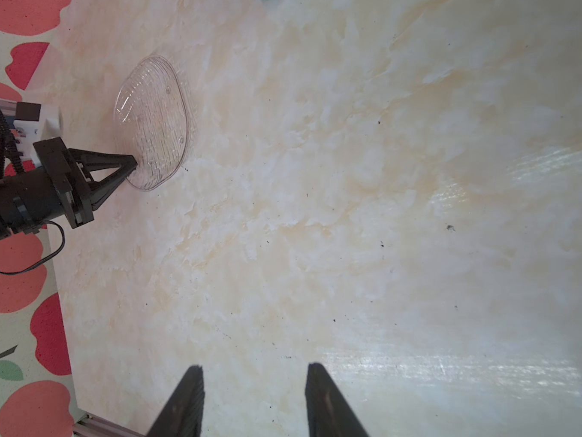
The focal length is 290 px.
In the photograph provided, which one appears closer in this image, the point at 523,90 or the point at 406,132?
the point at 523,90

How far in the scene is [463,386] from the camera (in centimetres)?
21.4

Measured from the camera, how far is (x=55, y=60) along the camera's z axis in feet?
1.665

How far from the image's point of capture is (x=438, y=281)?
0.216 m

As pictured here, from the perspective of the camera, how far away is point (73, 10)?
457 millimetres

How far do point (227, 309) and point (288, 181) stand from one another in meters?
0.157

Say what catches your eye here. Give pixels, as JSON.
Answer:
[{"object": "clear glass plate", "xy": [153, 125]}]

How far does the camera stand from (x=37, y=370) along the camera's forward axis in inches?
22.90

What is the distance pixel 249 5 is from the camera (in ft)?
0.898

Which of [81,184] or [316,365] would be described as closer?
[316,365]

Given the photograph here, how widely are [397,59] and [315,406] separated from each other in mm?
215

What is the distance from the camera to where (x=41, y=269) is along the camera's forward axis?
0.627 meters

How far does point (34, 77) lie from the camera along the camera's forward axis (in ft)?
1.872

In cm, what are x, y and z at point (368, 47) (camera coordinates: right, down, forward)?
(5.6, -12.0, 22.5)

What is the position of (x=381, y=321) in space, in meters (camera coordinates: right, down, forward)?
(0.069, 0.075, 0.238)

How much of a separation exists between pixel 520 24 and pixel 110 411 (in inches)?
28.50

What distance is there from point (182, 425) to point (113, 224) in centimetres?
46.5

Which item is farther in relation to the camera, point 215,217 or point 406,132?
point 215,217
